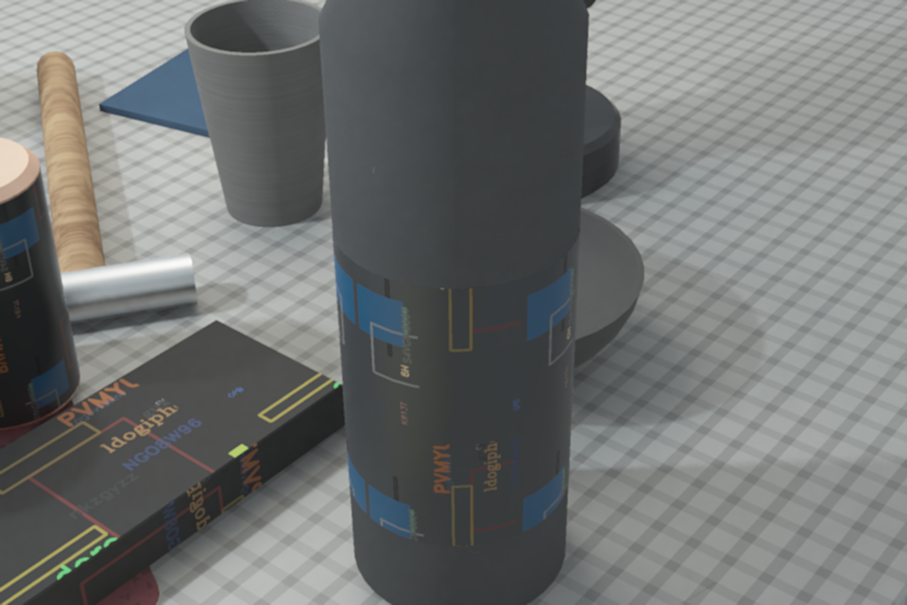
**what depth is the cup near 263,106 at
Report lengths in inches. Answer in JSON.**
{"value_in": 29.9}

**Distance from camera to the spot at pixel 614,218: does it exceed 10 inches? Answer in JSON.**
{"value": true}

**Could you figure out which of the spot at pixel 14,563 and the hammer near 81,222 is farther away? Answer in JSON.**
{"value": "hammer near 81,222"}

**Can you tell me whether the spot at pixel 454,295 or the spot at pixel 277,436 is closer to the camera? Answer in JSON.**
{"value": "spot at pixel 454,295"}

**From the camera's viewpoint, is the spot at pixel 127,358 closer in than the spot at pixel 535,598? Answer in JSON.**
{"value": false}

**Estimate the distance between the camera and the spot at pixel 97,597. Report lengths in inches. Answer in JSON.**
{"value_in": 22.3}

